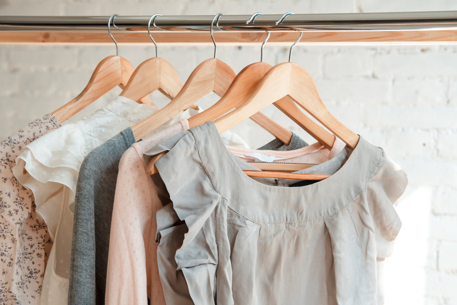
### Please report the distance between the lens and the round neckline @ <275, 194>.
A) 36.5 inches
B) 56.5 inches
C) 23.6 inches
A

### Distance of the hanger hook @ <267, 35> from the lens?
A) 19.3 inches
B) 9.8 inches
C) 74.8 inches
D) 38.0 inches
D

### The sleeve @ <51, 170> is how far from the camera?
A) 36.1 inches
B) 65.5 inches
A

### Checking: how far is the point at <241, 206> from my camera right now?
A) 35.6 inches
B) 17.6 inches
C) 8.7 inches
A

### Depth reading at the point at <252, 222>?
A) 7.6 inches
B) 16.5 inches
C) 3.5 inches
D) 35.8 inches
D

